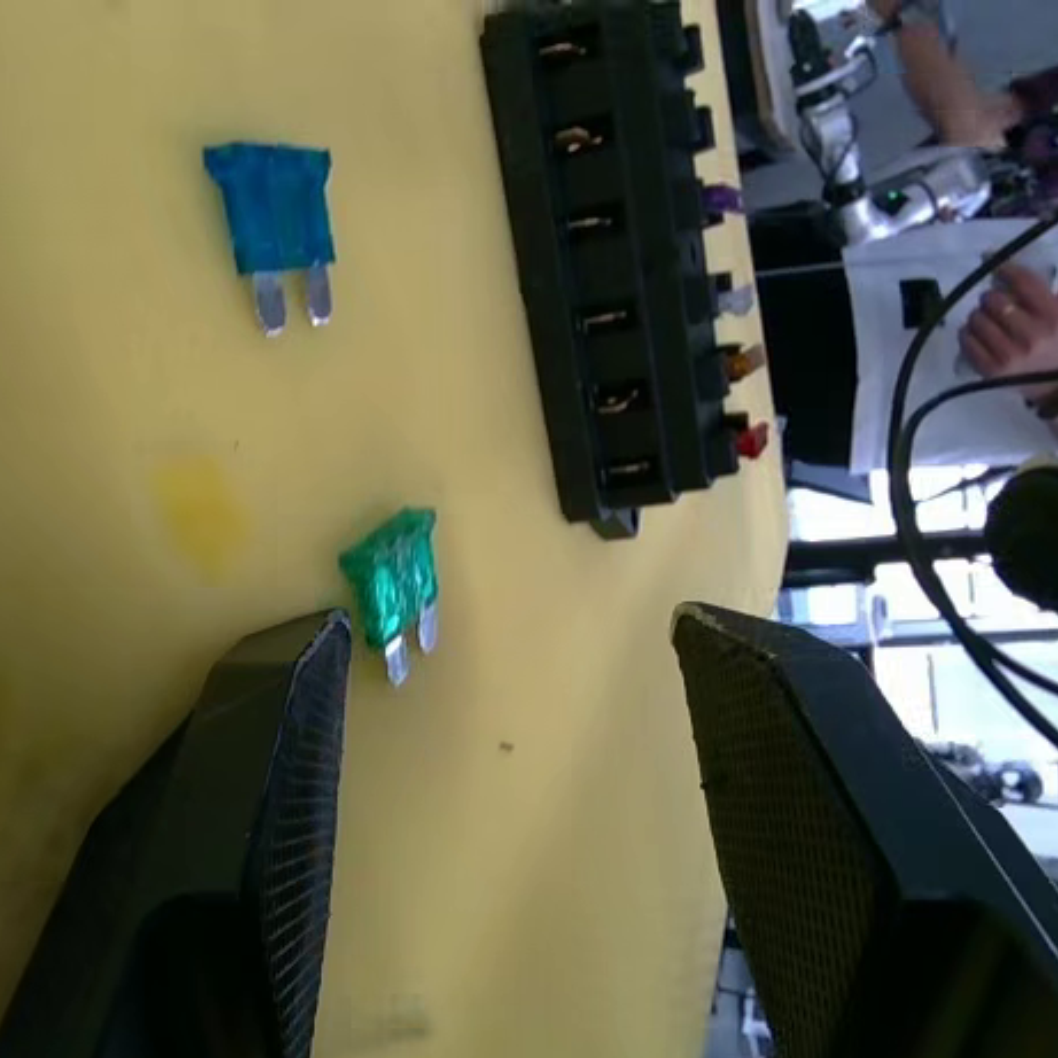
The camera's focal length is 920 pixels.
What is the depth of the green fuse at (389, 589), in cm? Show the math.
True size ≈ 2.1 cm
Edges: (387, 520), (393, 685)
Size in pixels = √((393 - 387)² + (685 - 520)²) = 165 px
Depth = focal length · true size / size in pixels = 920 · 2.1 / 165 = 11.7 cm
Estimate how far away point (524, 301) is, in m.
0.177
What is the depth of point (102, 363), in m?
0.082
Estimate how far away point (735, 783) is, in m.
0.081
